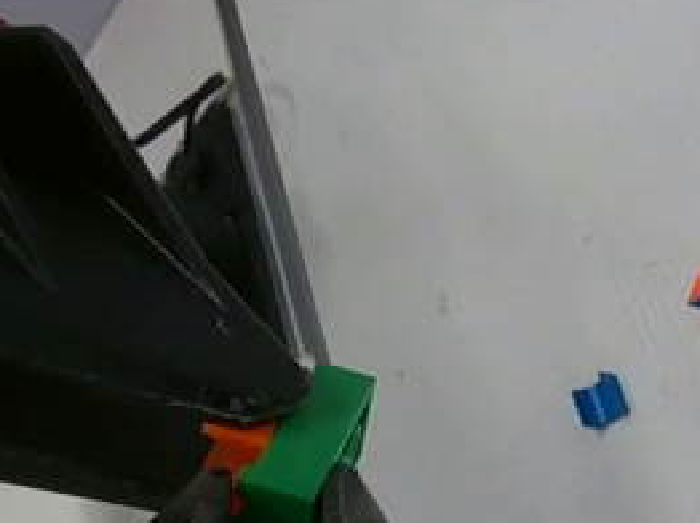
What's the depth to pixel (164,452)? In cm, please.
Around 15 centimetres.
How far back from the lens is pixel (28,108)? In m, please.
Maybe 0.18 metres.
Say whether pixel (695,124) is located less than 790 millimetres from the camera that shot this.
yes
